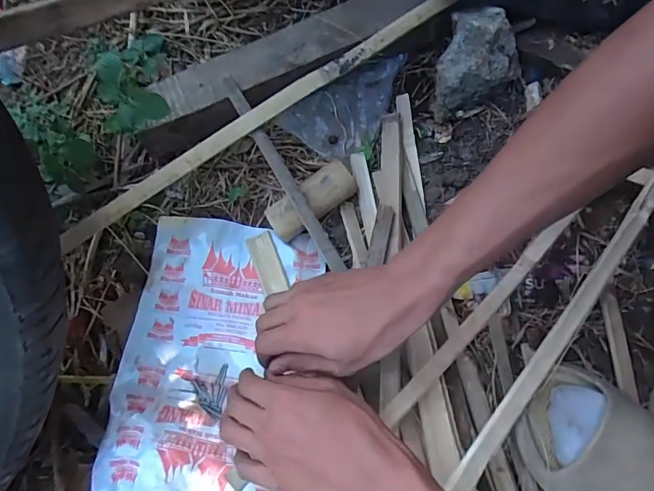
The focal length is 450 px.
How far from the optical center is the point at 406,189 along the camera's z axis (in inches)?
20.21

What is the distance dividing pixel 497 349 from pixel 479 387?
1.84 inches

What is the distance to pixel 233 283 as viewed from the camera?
0.507 m

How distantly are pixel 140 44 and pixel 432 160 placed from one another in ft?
1.210

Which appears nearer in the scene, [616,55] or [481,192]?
[616,55]

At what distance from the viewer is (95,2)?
41.3 centimetres

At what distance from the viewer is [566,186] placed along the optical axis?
0.265 meters

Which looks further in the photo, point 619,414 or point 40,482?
point 40,482

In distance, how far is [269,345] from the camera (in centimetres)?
36.4

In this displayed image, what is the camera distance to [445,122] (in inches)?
21.82

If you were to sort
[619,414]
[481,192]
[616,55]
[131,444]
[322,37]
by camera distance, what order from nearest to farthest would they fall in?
[616,55] → [481,192] → [619,414] → [131,444] → [322,37]

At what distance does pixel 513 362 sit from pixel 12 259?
1.480 feet

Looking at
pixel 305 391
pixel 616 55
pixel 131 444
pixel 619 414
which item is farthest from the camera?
pixel 131 444

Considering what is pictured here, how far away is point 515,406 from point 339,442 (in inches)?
6.81

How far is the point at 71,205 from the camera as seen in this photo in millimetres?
552

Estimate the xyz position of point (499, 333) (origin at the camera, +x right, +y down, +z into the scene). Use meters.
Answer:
(0.185, 0.094, 0.478)

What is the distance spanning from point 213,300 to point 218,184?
14.2 cm

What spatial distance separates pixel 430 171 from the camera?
20.86 inches

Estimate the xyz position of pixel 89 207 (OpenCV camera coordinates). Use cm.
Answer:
(-29.6, -4.8, 55.7)

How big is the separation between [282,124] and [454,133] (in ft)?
0.690

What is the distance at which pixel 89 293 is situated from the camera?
1.770 feet

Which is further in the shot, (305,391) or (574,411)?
(574,411)

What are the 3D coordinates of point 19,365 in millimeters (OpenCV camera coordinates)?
(-210, 82, 306)
